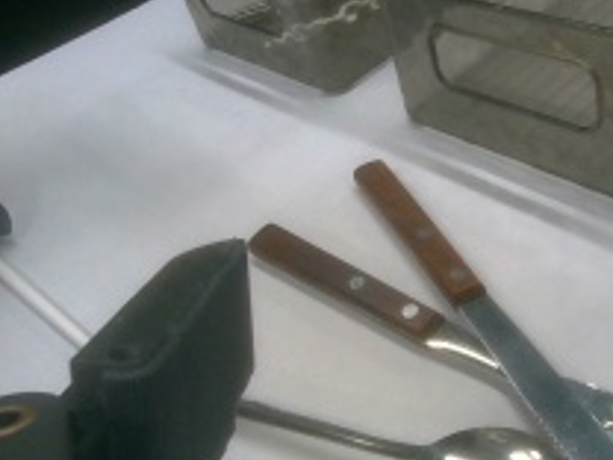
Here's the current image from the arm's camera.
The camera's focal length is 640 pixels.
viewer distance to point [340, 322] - 247mm.
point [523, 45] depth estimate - 233mm.
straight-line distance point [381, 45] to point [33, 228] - 214mm.
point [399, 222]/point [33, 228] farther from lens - Point [33, 228].
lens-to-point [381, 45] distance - 372mm.
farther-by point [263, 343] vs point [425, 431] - 49mm.
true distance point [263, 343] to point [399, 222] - 73mm.
